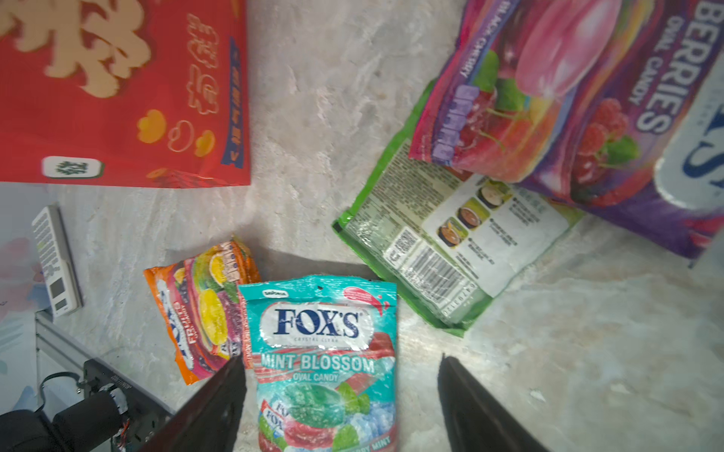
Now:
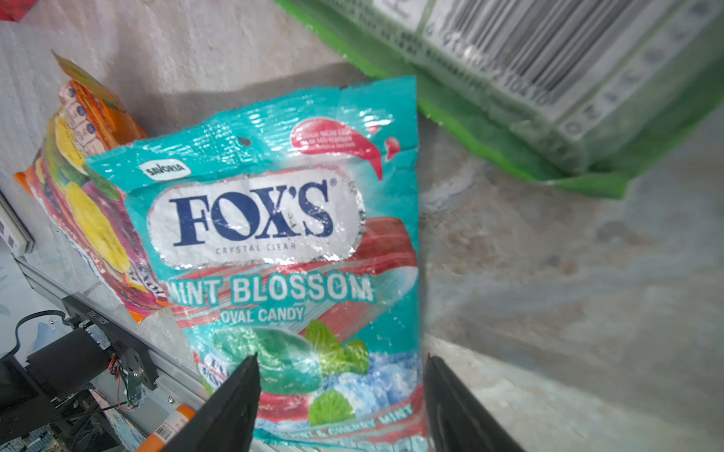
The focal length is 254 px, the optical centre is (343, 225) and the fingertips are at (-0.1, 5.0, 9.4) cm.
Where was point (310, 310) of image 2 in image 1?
[341, 376]
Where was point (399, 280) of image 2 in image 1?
[386, 363]
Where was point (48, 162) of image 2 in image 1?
[195, 274]
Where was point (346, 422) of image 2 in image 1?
[353, 447]
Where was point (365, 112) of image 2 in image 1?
[377, 290]
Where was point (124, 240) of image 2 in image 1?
[230, 325]
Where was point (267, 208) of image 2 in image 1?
[325, 319]
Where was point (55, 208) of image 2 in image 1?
[183, 299]
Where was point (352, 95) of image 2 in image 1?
[372, 283]
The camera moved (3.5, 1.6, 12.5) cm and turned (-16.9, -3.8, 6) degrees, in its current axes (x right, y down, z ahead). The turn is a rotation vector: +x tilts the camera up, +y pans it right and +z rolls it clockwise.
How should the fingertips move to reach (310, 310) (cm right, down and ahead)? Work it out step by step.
Match in image 1: (341, 376)
Lens distortion: small
Corrected for the turn = (341, 376) rotated by (16.9, 3.8, -6) degrees = (368, 287)
Disparity in x = 368 - 310 = 58 px
Pixels from centre = 368 - 343 = 25 px
Depth = (focal length * move right - pixels from centre * move ahead) / disparity = (254 * 3.5 - 25 * 12.5) / 58 = (889 - 312.5) / 58 = 576.5 / 58 = 9.9 cm
Right of the camera: about -1.2 cm
Down from the camera: about 3.1 cm
Offset = (right, down, depth) - fingertips = (-1.2, 3.1, 9.9) - (-0.1, 5.0, 9.4) = (-1.1, -1.9, 0.5) cm
Between the fingers? maybe
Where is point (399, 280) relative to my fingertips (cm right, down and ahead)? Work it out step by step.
Match in image 1: (386, 363)
Lens distortion: small
Corrected for the turn = (386, 363) rotated by (16.9, 3.8, -6) degrees = (408, 273)
Disparity in x = 408 - 399 = 9 px, too small to triangulate
Depth: about 9.1 cm
Right of the camera: about 2.0 cm
Down from the camera: about 1.8 cm
Offset = (right, down, depth) - fingertips = (2.0, 1.8, 9.1) - (-0.1, 5.0, 9.4) = (2.1, -3.2, -0.3) cm
Between the fingers? no
